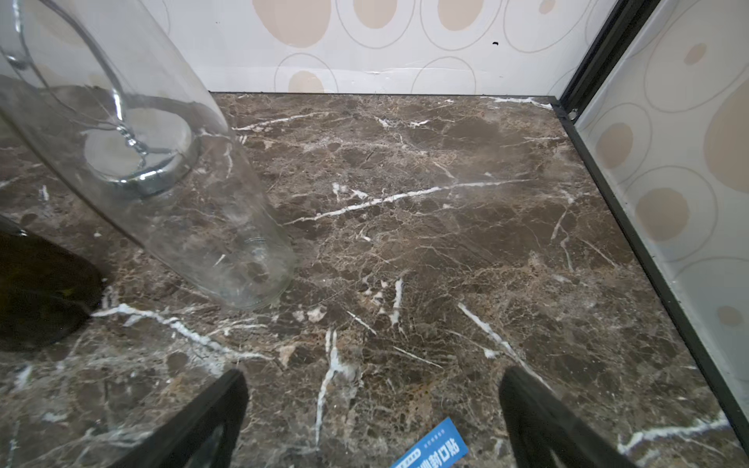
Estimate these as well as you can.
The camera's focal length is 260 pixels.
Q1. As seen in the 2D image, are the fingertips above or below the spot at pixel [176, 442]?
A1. The fingertips appear above the spot at pixel [176, 442] in the 2D image.

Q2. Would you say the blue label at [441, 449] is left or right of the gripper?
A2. That's right.

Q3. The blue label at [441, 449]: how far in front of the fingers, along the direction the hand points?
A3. 3.2 cm more.

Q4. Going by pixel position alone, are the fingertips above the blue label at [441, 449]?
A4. Yes.

